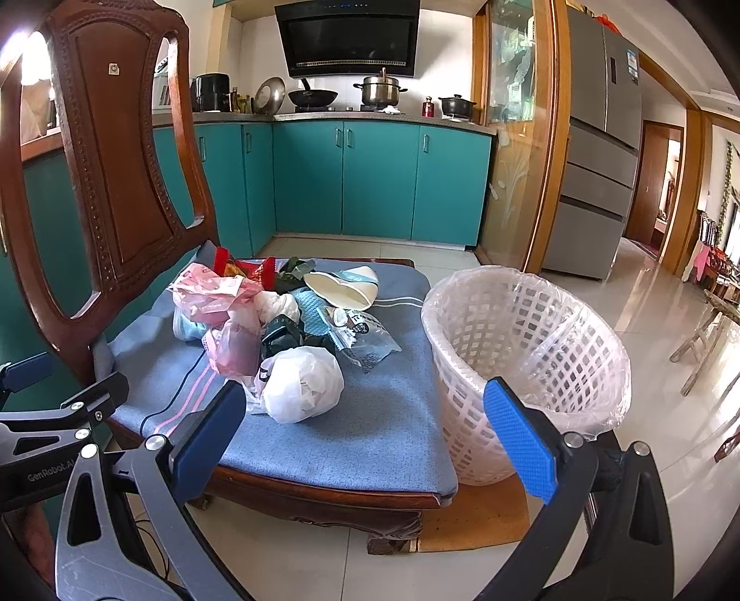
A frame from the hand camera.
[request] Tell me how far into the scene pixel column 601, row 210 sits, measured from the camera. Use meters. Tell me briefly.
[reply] The depth of pixel column 601, row 210 is 1.220 m.
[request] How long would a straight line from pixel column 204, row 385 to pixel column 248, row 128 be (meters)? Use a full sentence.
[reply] The direct distance between pixel column 204, row 385 and pixel column 248, row 128 works out to 1.250 m.
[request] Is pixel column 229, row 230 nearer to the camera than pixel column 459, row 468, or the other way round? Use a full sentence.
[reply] Of pixel column 459, row 468 and pixel column 229, row 230, the shallower in depth is pixel column 459, row 468.
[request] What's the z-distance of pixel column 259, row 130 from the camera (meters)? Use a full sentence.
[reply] Pixel column 259, row 130 appears at a camera distance of 1.156 m.
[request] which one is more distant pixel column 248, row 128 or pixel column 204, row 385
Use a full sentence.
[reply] Of pixel column 248, row 128 and pixel column 204, row 385, the one with the larger depth is pixel column 248, row 128.
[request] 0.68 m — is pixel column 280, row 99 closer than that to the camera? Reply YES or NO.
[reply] NO.
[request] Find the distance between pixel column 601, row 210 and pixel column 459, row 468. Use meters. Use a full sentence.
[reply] distance from pixel column 601, row 210 to pixel column 459, row 468 is roughly 1.764 m
